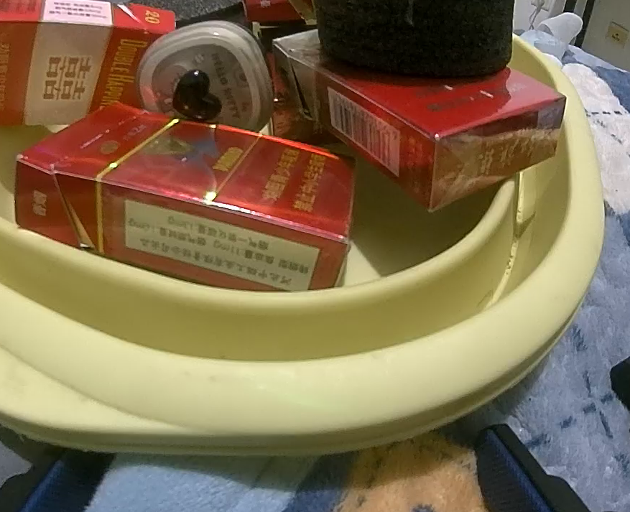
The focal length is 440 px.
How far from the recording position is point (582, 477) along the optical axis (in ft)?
0.31

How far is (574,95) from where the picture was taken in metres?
0.15

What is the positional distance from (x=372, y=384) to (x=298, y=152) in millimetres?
71

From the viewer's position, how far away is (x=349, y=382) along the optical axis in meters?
0.07

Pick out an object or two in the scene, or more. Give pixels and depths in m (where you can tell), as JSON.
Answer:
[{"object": "clear case", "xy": [204, 79]}, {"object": "yellow basin", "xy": [218, 362], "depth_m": 0.073}]

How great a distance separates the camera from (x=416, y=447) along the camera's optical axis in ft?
0.32

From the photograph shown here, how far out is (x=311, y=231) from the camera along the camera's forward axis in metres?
0.10

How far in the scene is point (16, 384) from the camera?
70 mm

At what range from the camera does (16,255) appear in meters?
0.10

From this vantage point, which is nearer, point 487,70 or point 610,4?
point 487,70

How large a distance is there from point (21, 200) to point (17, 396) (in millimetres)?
53

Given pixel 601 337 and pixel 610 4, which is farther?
pixel 610 4

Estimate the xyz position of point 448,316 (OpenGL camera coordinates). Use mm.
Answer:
(33, -14, -105)

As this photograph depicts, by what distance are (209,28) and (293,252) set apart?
0.239 feet

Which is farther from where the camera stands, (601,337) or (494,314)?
(601,337)

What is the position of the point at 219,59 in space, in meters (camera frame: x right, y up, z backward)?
(-0.026, 0.056, -0.115)

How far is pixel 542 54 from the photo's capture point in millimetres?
177

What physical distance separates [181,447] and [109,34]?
0.13 meters
